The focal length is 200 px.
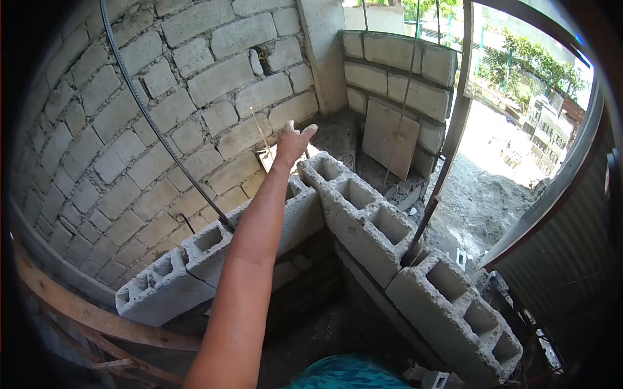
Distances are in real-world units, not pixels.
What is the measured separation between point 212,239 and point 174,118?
3.021 ft

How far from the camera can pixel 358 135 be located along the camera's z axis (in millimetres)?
1435

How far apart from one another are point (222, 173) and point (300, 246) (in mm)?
980

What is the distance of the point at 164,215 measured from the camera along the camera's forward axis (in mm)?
1181

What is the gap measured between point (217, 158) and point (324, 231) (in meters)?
0.979

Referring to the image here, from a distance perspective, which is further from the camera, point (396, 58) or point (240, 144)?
point (240, 144)

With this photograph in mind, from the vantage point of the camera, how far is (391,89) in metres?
1.007

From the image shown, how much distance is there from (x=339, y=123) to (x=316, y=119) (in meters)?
0.206

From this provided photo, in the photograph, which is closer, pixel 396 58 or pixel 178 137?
pixel 396 58

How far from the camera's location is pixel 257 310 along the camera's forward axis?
24.3 cm

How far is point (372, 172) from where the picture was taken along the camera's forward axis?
1356 millimetres

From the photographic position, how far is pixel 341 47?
108.8 cm

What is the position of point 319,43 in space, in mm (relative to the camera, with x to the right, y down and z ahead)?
(26, -1036, 1021)

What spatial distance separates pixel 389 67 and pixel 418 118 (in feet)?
1.133

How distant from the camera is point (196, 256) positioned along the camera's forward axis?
0.418 metres

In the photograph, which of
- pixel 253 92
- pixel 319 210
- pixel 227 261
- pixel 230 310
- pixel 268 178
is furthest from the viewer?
pixel 253 92

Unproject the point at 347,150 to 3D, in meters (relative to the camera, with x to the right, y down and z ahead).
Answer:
(0.196, -0.307, 1.193)

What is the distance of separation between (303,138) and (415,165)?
3.566ft

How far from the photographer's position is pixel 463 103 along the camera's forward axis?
72.8 centimetres

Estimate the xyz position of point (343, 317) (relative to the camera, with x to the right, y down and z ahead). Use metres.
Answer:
(0.194, 0.815, 1.217)

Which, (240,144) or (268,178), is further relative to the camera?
(240,144)

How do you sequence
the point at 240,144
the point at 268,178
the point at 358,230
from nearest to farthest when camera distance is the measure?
the point at 268,178, the point at 358,230, the point at 240,144

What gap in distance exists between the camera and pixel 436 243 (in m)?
1.379
